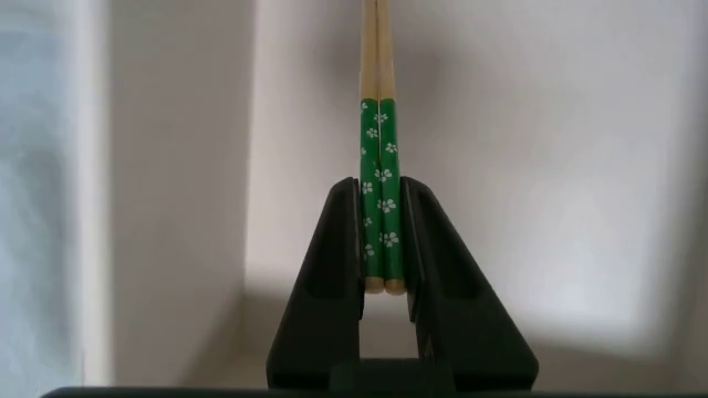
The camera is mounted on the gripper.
Prompt: Give me the depth of point [279, 276]. A rough figure will do.
Response: approx. 304 millimetres

Prompt: How far does point [197, 105] lie from the point of view of this shot? A rough figure will do.
Response: approx. 227 millimetres

Prompt: Which has the larger distance to the camera, point [58, 359] or point [250, 227]?
Response: point [58, 359]

